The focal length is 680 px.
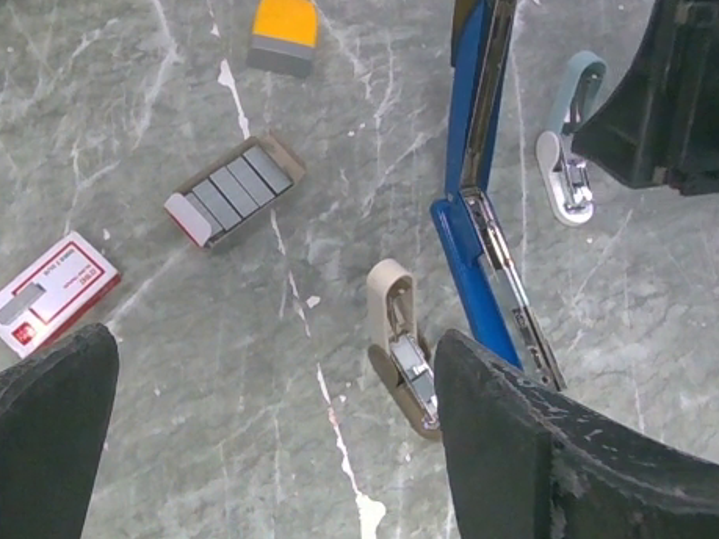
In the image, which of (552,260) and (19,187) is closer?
(19,187)

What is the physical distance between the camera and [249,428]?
14.77 inches

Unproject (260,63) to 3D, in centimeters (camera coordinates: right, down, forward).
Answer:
(-6.7, -13.9, 44.9)

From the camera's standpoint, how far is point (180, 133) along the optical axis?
42.2 centimetres

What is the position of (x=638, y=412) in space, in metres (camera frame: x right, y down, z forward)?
(0.176, 0.091, 0.446)

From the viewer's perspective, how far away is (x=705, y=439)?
45.3 cm

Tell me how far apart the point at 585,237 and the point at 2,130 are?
1.267 feet

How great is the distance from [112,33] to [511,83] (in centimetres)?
28.6

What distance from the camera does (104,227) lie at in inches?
15.30

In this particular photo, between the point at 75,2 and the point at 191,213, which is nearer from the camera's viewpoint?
the point at 191,213

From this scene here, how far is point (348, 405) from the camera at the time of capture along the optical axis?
39.5 cm

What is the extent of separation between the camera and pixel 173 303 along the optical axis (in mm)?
386

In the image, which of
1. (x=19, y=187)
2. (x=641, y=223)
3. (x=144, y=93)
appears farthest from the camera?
(x=641, y=223)

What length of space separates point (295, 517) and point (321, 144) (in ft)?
0.760

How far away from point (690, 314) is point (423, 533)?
0.800 feet

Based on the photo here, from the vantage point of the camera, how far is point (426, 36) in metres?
0.502

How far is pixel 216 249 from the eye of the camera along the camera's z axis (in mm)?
404

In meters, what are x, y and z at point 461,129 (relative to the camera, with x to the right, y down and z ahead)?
(0.059, -0.083, 0.408)

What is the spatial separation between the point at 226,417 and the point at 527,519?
0.302m

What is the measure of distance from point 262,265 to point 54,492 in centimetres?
30.4

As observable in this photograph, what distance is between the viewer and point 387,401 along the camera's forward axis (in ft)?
1.322

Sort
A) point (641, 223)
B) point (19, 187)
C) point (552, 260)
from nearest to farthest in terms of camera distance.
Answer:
point (19, 187)
point (552, 260)
point (641, 223)

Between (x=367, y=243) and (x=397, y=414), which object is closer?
(x=397, y=414)
